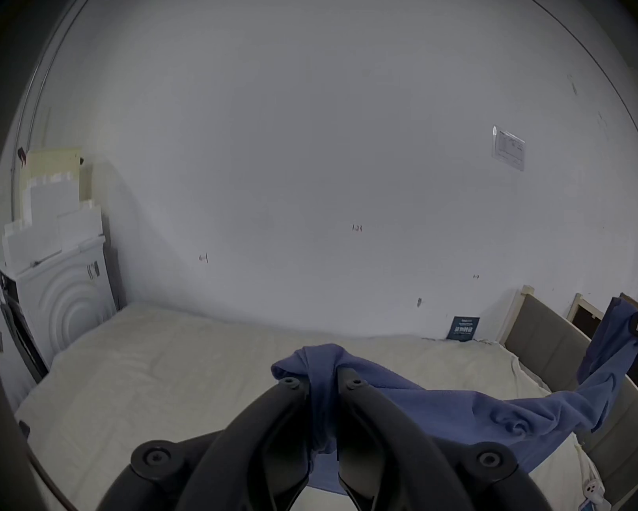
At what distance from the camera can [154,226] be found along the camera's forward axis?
88.4cm

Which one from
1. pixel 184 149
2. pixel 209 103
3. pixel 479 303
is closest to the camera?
pixel 209 103

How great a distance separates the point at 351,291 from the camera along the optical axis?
0.918 m

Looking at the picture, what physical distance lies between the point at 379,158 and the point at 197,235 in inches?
31.86

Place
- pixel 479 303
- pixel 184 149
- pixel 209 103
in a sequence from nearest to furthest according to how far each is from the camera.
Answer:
pixel 209 103, pixel 184 149, pixel 479 303

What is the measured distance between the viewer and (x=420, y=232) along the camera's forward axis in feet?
2.756

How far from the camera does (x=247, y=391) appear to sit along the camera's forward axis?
0.575 m

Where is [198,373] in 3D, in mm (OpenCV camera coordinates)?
(-401, 380, 597)

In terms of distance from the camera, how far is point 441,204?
2.634ft

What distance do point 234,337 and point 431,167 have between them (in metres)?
1.036

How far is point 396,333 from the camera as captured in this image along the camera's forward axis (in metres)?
0.965

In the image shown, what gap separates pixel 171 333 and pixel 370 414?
962mm

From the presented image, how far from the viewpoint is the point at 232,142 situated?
0.776m

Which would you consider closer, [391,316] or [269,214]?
[269,214]

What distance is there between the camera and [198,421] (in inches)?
16.97

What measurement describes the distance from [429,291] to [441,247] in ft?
0.667

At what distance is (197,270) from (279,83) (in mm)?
870

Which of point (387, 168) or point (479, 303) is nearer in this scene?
point (387, 168)

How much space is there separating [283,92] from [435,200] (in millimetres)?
729

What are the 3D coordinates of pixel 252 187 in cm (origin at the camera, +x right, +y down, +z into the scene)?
(-25.8, -26.5, 82.5)

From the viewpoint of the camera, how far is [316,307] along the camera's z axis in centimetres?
94.4

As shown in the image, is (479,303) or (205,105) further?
(479,303)

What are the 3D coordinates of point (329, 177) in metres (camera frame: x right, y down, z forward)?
(0.039, -0.291, 0.803)
